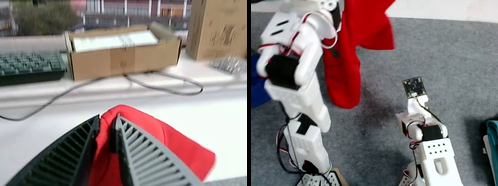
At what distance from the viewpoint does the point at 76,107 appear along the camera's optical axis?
42.6 cm

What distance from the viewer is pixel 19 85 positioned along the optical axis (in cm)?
38.3

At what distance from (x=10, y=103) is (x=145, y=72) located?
0.228 m

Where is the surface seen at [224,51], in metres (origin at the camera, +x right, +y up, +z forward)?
(0.203, 0.083, 0.512)

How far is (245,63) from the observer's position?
0.492m

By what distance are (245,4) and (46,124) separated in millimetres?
423

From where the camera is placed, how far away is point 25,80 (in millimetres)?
379

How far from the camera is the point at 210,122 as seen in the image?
51.3cm

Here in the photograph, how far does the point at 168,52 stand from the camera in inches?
16.90

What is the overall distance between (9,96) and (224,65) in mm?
385

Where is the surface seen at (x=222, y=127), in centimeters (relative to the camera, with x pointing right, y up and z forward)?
(20.4, -7.1, 52.7)

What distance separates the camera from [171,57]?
1.429 feet

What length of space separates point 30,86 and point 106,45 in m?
0.150

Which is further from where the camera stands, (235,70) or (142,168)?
(235,70)

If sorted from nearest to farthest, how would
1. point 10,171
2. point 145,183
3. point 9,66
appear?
point 145,183
point 9,66
point 10,171

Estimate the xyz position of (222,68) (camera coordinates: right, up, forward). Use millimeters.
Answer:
(188, 48, 482)

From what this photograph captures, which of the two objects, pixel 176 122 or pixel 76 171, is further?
pixel 176 122

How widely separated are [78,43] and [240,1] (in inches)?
12.15

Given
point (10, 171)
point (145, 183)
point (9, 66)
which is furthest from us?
point (10, 171)

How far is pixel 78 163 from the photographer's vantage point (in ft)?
0.321

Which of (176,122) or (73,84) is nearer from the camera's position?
(73,84)

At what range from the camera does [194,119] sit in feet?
1.640

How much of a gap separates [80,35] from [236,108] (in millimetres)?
344
